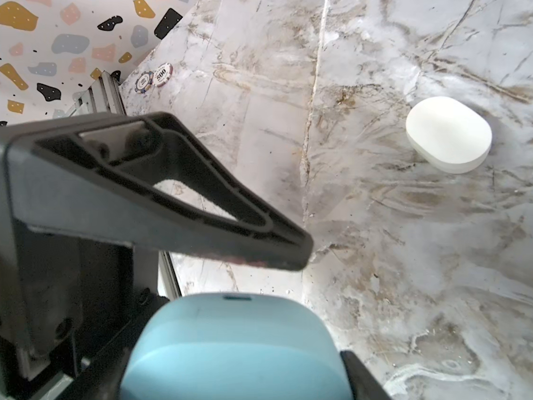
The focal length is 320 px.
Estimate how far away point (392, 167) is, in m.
0.268
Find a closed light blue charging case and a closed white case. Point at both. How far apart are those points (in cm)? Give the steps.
Closed light blue charging case: pixel (232, 379), depth: about 7.4 cm
Closed white case: pixel (448, 133), depth: about 23.0 cm
Gap in the image plane: about 17.5 cm
Depth gap = 23.0 - 7.4 = 15.6 cm
Distance = sqrt(gap in the image plane^2 + depth gap^2) = sqrt(17.5^2 + 15.6^2) = 23.4 cm
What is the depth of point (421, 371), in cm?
21.4
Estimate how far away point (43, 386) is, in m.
0.123
